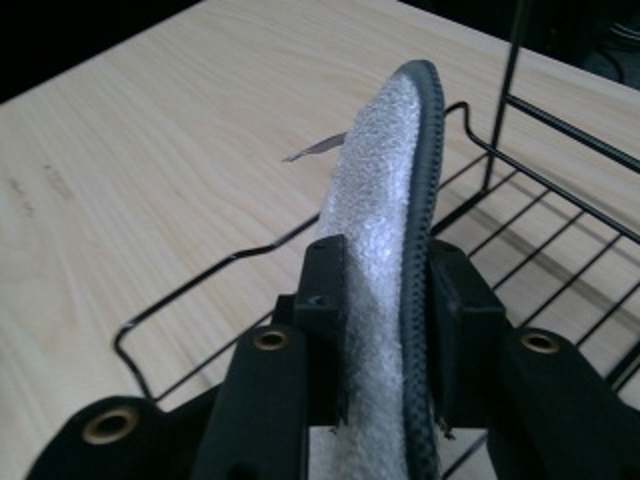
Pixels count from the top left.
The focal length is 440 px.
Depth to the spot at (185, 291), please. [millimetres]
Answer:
239 millimetres
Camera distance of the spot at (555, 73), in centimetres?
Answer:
29.2 centimetres
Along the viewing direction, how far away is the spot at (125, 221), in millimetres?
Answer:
278 millimetres
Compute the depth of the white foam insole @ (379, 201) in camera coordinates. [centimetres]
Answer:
9.8 centimetres
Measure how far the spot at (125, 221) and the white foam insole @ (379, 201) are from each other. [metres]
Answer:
0.226 metres
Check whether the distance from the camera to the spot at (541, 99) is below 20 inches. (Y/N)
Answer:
Y
